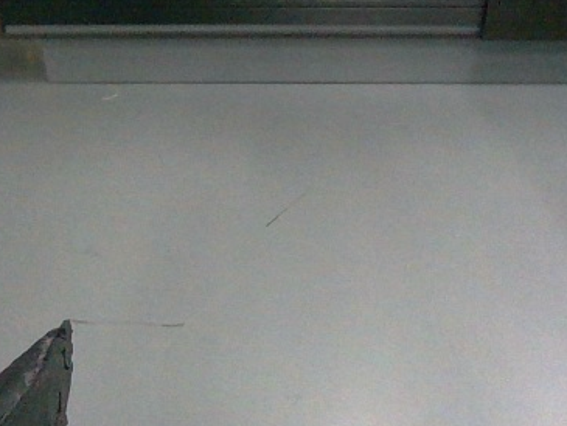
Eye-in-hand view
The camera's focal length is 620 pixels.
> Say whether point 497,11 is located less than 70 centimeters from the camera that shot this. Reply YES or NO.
NO
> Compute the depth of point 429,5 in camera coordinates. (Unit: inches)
64.3 inches
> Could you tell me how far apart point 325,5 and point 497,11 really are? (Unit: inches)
17.6 inches
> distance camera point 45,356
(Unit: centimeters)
9.0 centimeters
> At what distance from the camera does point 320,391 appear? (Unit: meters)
0.840 meters
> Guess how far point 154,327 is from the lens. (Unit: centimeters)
93.6 centimeters
